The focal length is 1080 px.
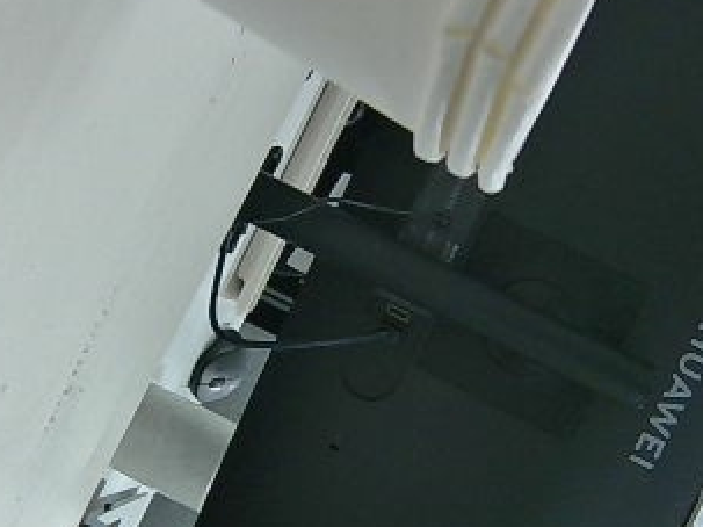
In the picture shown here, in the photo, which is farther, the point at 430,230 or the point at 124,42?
the point at 430,230

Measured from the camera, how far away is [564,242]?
2.401ft

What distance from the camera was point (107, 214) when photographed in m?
0.378

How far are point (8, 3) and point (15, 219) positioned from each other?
0.074 meters

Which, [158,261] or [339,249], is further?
[339,249]

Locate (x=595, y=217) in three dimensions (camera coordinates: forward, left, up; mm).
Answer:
(729, -164, 31)

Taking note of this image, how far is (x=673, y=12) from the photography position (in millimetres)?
728

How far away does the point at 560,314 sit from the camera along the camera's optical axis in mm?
731

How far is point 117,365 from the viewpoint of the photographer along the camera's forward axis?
18.88 inches

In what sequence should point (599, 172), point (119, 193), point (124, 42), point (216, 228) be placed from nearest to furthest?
1. point (124, 42)
2. point (119, 193)
3. point (216, 228)
4. point (599, 172)

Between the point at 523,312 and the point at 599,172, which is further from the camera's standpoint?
the point at 599,172

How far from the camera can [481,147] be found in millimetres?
159

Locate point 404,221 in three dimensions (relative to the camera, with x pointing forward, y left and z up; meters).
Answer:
(0.753, -0.037, 0.028)

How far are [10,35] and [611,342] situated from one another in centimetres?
54.1

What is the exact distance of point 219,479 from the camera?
0.784m

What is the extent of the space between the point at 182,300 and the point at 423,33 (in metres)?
0.398

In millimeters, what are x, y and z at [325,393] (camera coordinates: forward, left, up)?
(763, 18, -93)

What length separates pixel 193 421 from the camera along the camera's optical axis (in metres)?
0.892

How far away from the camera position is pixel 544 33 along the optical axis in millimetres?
140

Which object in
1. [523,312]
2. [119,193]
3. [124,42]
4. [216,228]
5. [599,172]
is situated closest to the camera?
[124,42]

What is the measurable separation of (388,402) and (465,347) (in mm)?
67

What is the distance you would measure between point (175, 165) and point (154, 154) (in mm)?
30

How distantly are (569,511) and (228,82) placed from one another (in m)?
0.429
